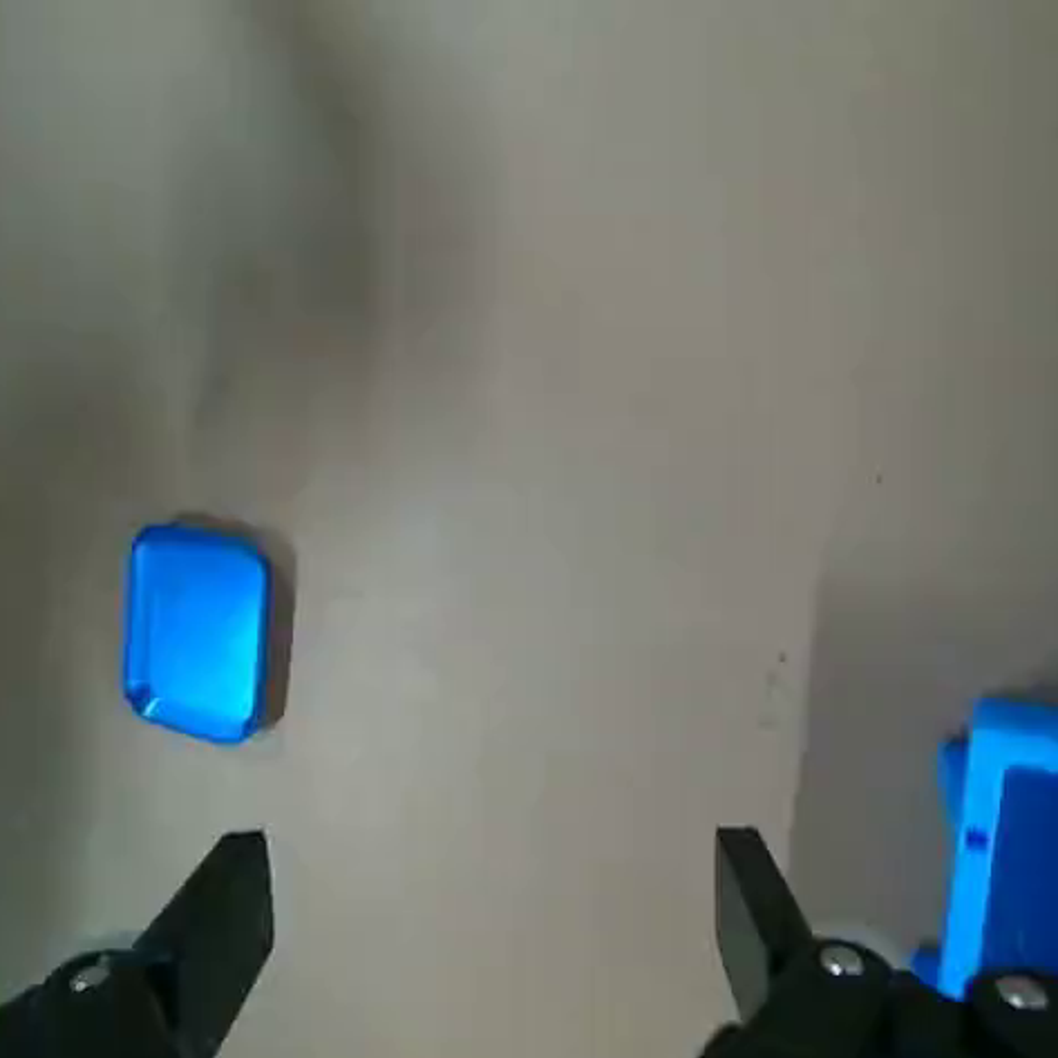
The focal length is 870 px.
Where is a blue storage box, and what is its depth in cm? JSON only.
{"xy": [197, 582], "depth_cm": 44.9}
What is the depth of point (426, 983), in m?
0.43
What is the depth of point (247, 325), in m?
0.43
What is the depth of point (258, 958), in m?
0.14
